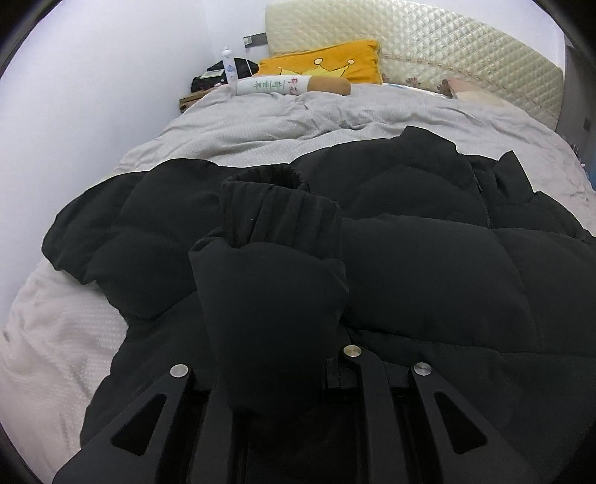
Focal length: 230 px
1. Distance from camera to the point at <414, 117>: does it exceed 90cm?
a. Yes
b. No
b
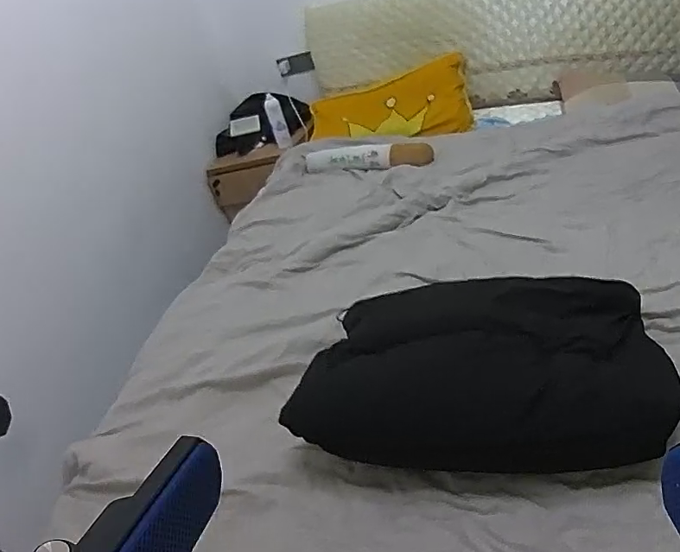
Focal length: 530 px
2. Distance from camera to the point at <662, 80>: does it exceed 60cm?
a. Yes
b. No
a
